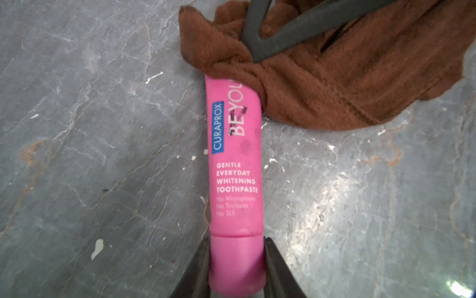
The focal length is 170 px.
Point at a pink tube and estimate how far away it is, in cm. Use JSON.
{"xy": [237, 277], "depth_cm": 7.2}
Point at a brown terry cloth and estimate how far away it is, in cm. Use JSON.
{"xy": [342, 82], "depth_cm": 11.7}
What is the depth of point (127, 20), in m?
0.142
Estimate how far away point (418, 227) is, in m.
0.107
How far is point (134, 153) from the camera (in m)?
0.118
